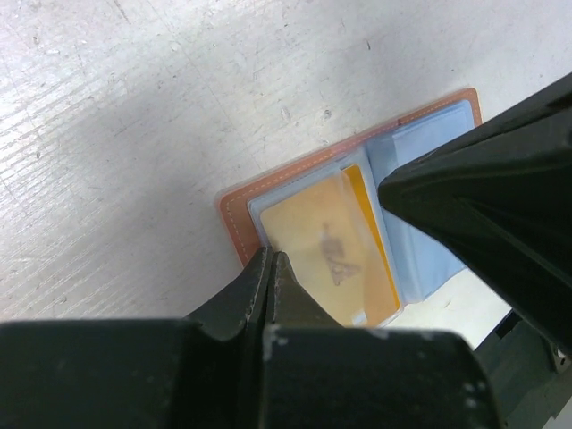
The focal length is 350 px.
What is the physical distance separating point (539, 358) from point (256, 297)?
1.043 feet

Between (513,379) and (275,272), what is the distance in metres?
0.280

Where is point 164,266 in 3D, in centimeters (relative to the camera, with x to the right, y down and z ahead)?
(-4.8, 1.9, 14.1)

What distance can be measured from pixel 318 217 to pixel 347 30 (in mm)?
85

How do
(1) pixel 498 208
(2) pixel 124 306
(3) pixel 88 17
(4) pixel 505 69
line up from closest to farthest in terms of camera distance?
1. (1) pixel 498 208
2. (3) pixel 88 17
3. (2) pixel 124 306
4. (4) pixel 505 69

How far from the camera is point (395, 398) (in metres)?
0.029

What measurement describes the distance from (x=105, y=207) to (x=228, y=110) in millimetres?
60

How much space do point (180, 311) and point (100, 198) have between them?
5.6 centimetres

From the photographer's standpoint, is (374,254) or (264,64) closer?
(264,64)

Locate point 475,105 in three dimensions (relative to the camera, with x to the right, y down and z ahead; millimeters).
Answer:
(110, -65, 201)

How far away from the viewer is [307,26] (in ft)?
0.485

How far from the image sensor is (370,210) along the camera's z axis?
17.8cm

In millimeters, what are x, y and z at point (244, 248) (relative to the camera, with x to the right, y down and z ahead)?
(-17, 13, 154)

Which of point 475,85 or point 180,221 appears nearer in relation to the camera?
point 180,221

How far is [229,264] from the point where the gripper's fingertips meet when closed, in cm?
1.9

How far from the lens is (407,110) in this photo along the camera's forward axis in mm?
181

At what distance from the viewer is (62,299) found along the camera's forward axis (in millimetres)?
127

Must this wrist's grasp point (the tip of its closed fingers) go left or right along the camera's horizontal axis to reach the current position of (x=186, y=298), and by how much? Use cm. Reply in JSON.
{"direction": "left", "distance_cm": 3.6}

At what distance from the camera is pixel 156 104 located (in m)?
0.128

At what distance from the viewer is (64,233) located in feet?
0.403

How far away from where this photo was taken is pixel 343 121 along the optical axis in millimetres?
165

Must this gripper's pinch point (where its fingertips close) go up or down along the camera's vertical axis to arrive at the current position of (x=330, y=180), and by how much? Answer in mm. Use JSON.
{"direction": "up", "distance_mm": 35}

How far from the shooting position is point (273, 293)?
0.096 meters

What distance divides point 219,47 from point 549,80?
222mm

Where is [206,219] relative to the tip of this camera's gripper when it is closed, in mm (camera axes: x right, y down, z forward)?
(-27, -17, -5)

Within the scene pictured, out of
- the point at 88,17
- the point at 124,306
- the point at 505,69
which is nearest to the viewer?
the point at 88,17

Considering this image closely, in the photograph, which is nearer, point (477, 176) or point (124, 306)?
point (477, 176)
